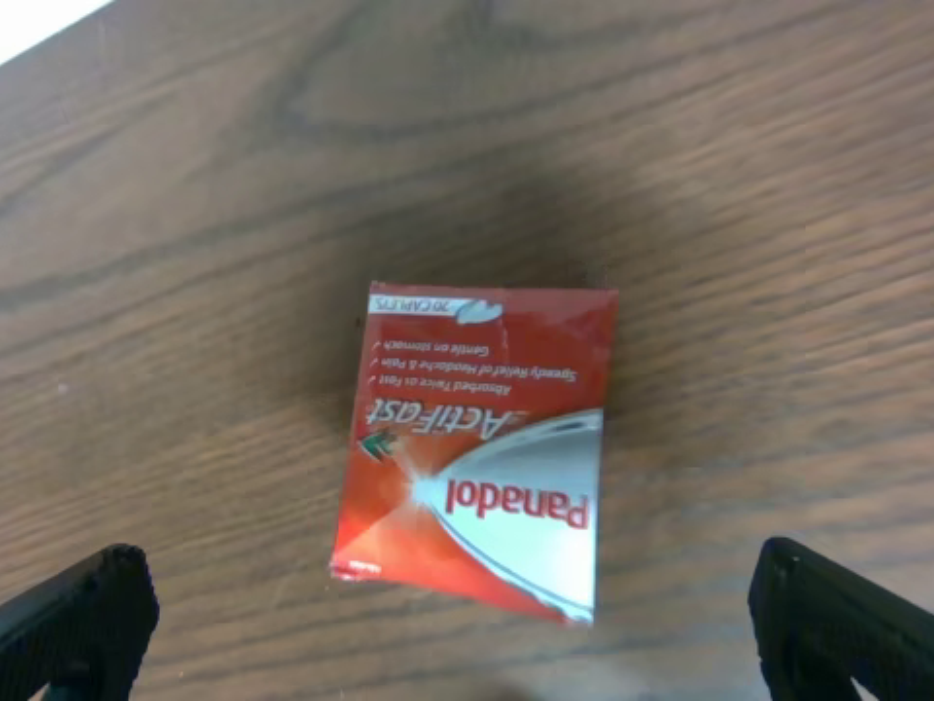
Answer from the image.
how far to the red cardboard ActiFast carton seen at x=467, y=499 from the fingertips
Answer in a sentence.

The red cardboard ActiFast carton seen at x=467, y=499 is located 7.2 cm from the end effector's fingertips.

